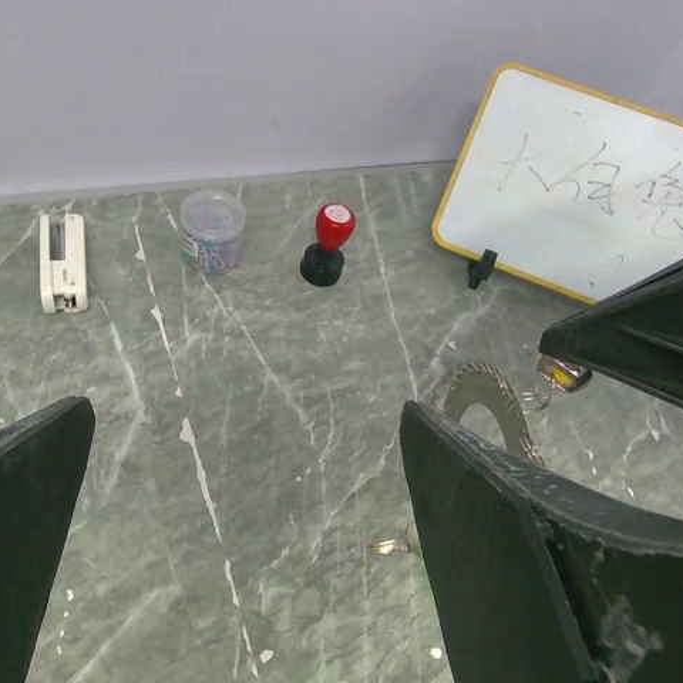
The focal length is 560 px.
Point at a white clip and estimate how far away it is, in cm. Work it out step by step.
Position in the image: (61, 241)
Edges: (40, 263), (84, 263)
Size in pixels = 84 - 40 = 44 px
True size ~ 3.6 cm
Depth = focal length * true size / size in pixels = 560 * 3.6 / 44 = 45.8 cm
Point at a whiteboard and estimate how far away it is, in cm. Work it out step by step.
Position in the image: (589, 191)
Edges: (556, 289), (621, 101)
Size in pixels = sqrt((621 - 556)**2 + (289 - 101)**2) = 199 px
True size ~ 20.8 cm
Depth = focal length * true size / size in pixels = 560 * 20.8 / 199 = 58.5 cm
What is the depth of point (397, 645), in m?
0.360
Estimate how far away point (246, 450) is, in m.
0.428
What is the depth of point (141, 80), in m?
0.527
